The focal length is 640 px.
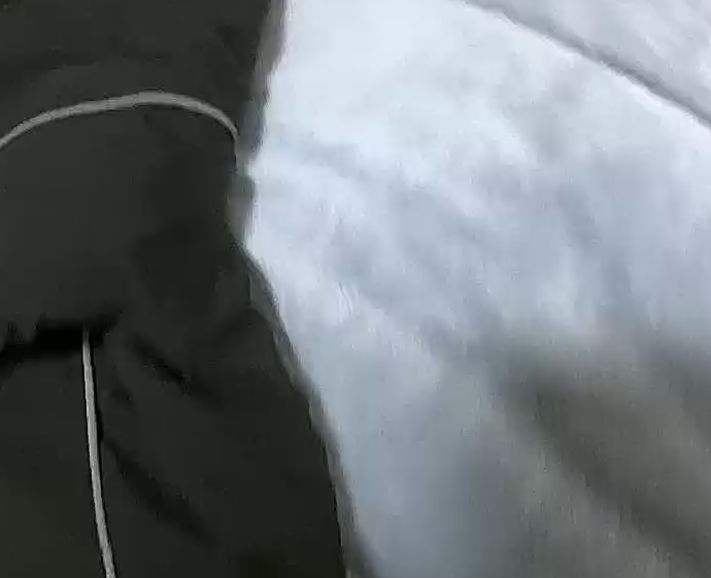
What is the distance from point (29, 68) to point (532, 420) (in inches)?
11.33

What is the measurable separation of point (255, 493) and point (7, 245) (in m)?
0.16

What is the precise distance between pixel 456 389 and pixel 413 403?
0.55 inches

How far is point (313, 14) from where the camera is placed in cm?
27.9

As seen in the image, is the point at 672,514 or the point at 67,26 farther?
the point at 67,26

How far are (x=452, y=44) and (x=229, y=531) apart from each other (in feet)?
0.68

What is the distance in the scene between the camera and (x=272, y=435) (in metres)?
0.18

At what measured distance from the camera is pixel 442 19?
0.26m

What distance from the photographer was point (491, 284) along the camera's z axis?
7.95 inches

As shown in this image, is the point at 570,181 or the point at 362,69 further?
the point at 362,69

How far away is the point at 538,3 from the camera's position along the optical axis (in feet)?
0.82

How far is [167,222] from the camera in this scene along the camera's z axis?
8.23 inches

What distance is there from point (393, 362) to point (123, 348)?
0.295 feet

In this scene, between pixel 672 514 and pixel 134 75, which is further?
pixel 134 75

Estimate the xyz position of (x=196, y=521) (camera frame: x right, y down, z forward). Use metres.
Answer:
(-0.048, 0.068, 0.174)

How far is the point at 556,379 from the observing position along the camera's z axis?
7.29 inches

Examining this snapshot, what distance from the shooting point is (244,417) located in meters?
0.18

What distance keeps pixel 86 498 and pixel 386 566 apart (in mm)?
101

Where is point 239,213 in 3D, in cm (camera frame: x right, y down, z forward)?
(-4.3, -2.9, 23.5)

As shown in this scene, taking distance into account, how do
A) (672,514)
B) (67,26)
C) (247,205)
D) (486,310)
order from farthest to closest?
1. (67,26)
2. (247,205)
3. (486,310)
4. (672,514)

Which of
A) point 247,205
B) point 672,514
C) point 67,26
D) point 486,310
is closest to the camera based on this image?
point 672,514

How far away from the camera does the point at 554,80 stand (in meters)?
0.23

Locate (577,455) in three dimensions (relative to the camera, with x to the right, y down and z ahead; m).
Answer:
(0.066, 0.047, 0.174)
